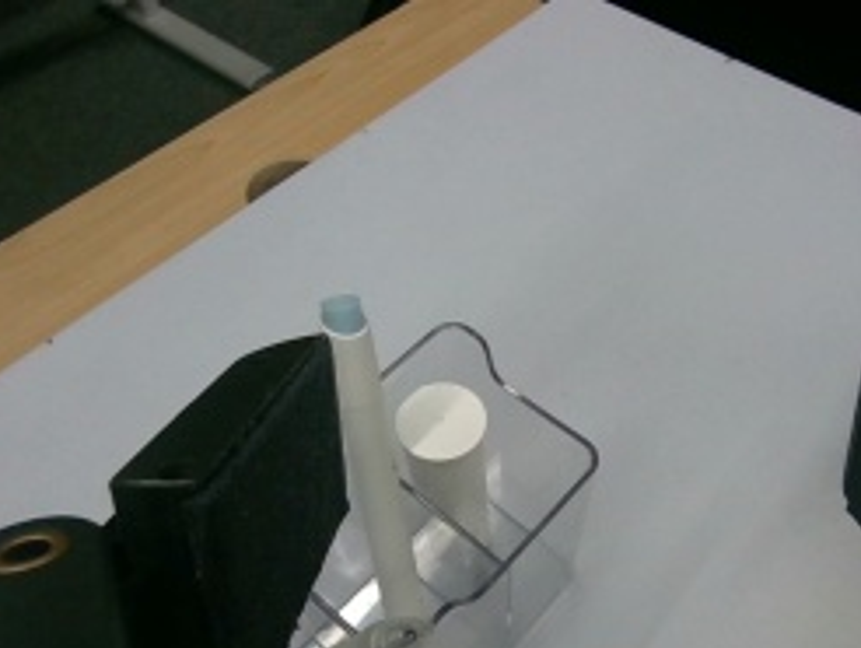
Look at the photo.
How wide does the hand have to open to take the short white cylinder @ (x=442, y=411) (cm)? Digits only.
2.3
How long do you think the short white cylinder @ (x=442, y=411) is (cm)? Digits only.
4.0
